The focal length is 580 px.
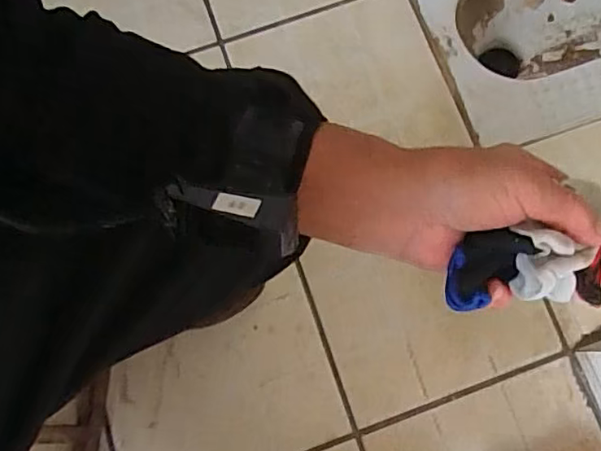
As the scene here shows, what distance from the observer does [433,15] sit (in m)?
0.983

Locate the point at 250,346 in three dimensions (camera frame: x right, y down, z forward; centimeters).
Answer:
(-6.6, 16.6, 81.9)

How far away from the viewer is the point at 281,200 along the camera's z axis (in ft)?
1.026

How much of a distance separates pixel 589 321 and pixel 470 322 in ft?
0.541

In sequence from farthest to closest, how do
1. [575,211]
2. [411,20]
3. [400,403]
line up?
[411,20] > [400,403] > [575,211]

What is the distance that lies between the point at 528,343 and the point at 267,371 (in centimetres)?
36.0

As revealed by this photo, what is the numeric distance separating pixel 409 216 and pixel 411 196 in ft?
0.043

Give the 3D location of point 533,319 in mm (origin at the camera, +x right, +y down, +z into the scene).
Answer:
(324, 130, 780)

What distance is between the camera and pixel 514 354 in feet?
2.544

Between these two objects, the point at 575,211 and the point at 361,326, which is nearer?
the point at 575,211

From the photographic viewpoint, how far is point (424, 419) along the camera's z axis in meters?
0.771

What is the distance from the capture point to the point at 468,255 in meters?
0.339

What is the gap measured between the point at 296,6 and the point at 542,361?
661 mm

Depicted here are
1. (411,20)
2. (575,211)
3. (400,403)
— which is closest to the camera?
(575,211)

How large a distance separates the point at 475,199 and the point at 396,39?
0.654m

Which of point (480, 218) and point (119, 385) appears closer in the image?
point (480, 218)

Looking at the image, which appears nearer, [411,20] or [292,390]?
[292,390]

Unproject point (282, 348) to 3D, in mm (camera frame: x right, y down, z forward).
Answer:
(-21, 169, 812)

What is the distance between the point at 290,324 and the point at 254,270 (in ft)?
1.250

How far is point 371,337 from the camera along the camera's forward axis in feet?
2.644

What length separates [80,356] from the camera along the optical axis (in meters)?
0.429

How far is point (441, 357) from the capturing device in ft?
2.581

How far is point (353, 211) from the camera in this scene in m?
0.334
